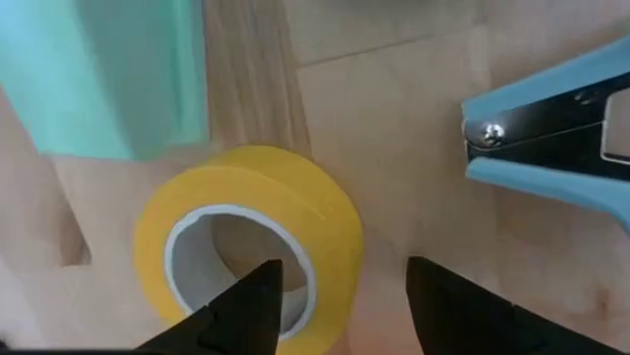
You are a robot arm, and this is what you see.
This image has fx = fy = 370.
With a left-right mirroring error, which side of the gripper would the blue staple remover show up on in the camera image, right or left?
=> left
After the wrist spins the camera 360 degrees about its viewing axis, where does the mint stapler appear, right or left?
=> left
If this photo were rotated 90 degrees counterclockwise, would the blue staple remover be below or above the mint stapler?
=> above
